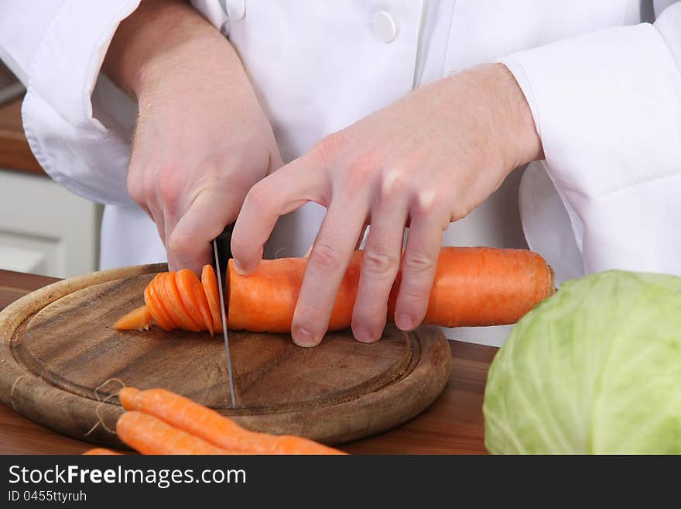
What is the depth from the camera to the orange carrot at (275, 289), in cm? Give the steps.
Edges: (142, 297), (554, 283)
Physical size parallel to the image plane ≈ 21.9 cm
Apparent size = √((554 − 142)² + (297 − 283)²) = 412 px
Focal length ≈ 1920 px
Depth = focal length × physical size ÷ apparent size = 1920 × 21.9 ÷ 412 = 102.1 cm
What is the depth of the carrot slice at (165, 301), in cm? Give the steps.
Edges: (159, 273), (172, 330)
Physical size parallel to the image plane ≈ 3.0 cm
Apparent size = √((172 − 159)² + (330 − 273)²) = 58 px
Depth = focal length × physical size ÷ apparent size = 1920 × 3.0 ÷ 58 = 99.3 cm
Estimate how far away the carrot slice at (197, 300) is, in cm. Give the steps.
Edges: (189, 270), (210, 332)
Physical size parallel to the image plane ≈ 3.4 cm
Apparent size = √((210 − 189)² + (332 − 270)²) = 65 px
Depth = focal length × physical size ÷ apparent size = 1920 × 3.4 ÷ 65 = 100.4 cm
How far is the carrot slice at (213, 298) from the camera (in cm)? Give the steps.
Edges: (205, 265), (220, 332)
Physical size parallel to the image plane ≈ 3.6 cm
Apparent size = √((220 − 205)² + (332 − 265)²) = 69 px
Depth = focal length × physical size ÷ apparent size = 1920 × 3.6 ÷ 69 = 100.2 cm
